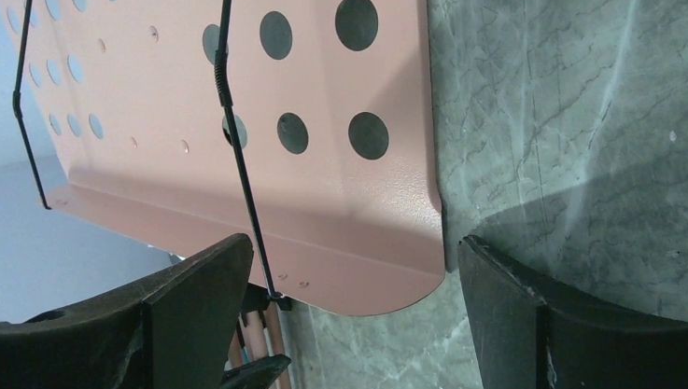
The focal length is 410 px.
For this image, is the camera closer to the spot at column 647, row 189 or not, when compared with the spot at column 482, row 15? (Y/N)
Y
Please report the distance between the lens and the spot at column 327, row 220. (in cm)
19.4
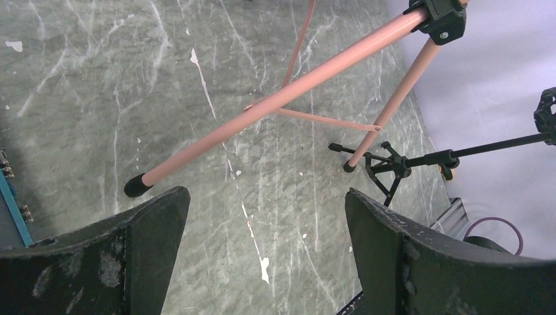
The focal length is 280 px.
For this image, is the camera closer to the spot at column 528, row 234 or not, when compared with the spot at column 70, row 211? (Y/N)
N
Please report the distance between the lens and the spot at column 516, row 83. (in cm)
63.6
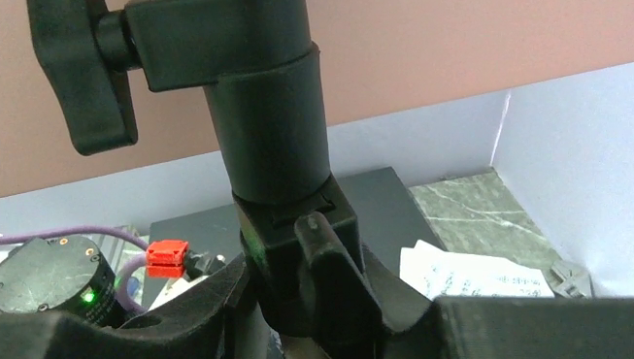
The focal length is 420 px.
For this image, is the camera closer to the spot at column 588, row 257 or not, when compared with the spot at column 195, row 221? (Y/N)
Y
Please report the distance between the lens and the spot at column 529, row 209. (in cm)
71.3
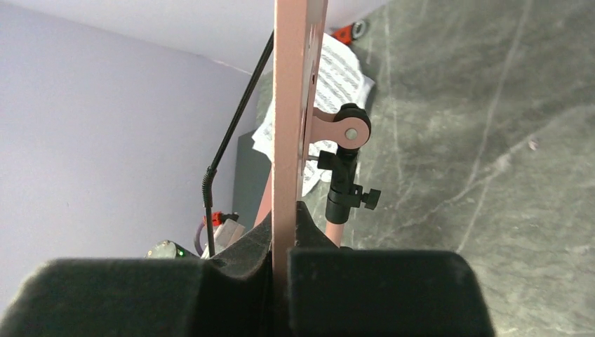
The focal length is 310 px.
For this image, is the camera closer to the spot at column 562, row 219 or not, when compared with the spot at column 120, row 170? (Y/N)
Y
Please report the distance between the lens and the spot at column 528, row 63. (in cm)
31.8
